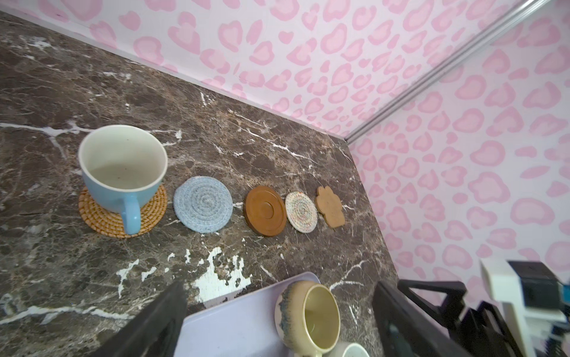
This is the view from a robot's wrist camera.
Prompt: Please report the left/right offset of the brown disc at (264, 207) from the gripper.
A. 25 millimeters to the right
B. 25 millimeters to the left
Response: B.

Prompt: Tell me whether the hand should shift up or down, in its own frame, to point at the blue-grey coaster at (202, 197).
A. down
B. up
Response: A.

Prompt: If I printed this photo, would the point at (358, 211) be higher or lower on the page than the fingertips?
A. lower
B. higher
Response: B.

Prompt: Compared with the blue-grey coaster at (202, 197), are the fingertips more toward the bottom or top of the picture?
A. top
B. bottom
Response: B.

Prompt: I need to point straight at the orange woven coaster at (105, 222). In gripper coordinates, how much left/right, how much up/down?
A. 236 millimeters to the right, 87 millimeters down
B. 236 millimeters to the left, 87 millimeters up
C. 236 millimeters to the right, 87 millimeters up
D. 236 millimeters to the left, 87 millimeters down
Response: D.

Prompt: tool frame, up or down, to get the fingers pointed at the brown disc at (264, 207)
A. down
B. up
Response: A.

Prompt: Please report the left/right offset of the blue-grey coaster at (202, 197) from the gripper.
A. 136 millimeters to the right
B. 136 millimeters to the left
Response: B.

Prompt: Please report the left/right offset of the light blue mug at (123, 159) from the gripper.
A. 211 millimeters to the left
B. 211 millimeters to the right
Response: A.

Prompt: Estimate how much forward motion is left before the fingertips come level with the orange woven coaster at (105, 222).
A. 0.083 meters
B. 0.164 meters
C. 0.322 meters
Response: B.

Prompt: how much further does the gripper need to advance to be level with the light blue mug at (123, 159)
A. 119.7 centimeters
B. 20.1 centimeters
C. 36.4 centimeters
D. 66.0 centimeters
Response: B.

